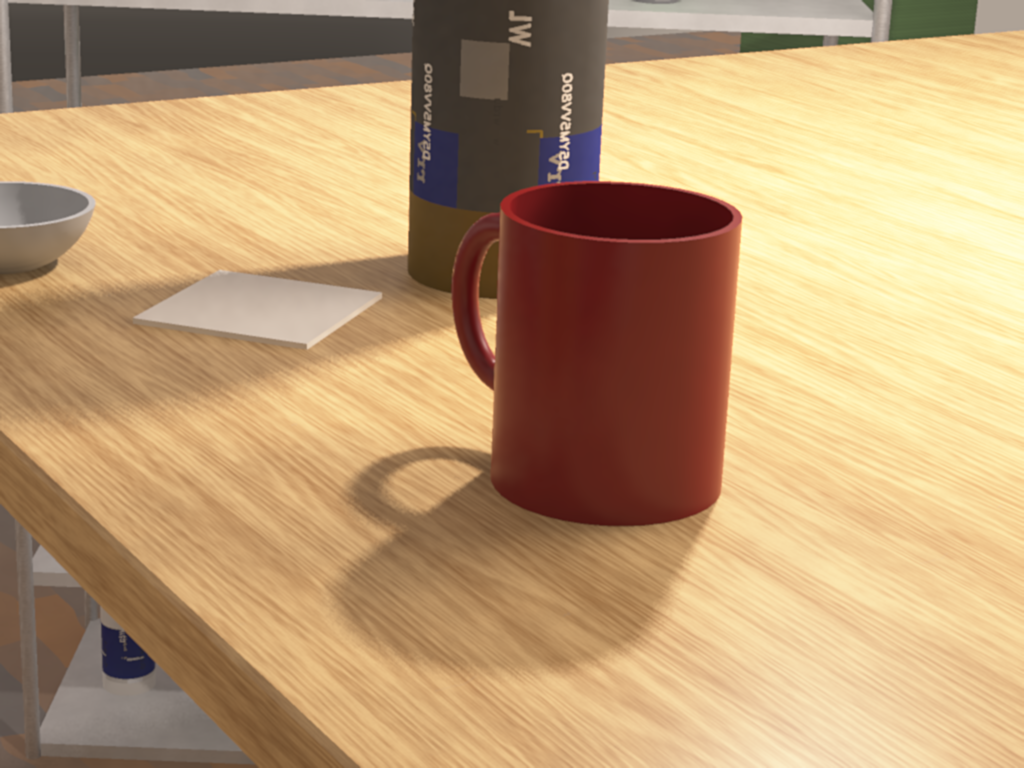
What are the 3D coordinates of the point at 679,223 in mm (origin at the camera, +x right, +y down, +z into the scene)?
(59, -56, 716)

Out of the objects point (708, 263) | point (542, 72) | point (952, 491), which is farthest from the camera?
point (542, 72)

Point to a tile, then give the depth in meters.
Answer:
[259, 309], 0.880 meters

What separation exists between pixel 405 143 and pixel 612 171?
131mm

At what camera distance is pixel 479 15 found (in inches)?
34.50

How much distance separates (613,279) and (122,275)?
1.150 ft

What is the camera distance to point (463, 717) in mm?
551

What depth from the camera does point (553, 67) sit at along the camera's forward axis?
886 millimetres

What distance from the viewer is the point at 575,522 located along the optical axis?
679 mm

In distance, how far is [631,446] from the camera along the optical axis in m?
0.669

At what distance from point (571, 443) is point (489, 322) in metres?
0.220

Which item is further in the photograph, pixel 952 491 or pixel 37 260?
pixel 37 260

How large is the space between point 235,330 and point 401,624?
0.914ft

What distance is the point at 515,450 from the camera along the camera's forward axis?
0.686 m

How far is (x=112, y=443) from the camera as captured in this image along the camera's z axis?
2.401 ft

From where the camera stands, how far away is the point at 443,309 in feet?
2.950

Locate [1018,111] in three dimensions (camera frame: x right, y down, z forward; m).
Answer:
(0.341, -0.183, 1.369)

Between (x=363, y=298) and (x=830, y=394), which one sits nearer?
(x=830, y=394)
